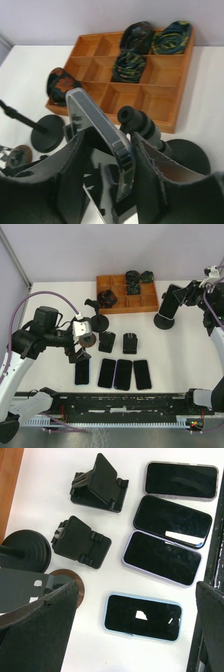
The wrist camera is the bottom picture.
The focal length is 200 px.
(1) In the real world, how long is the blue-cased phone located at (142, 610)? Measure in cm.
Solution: I make the blue-cased phone located at (142, 610) about 14.5 cm.
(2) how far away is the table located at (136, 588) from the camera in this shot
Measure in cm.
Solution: 40.9 cm.
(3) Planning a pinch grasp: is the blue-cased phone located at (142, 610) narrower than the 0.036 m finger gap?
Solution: no
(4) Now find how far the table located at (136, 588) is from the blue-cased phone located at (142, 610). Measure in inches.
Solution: Just about 1.8 in.
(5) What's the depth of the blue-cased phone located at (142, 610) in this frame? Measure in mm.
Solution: It's roughly 393 mm from the lens.
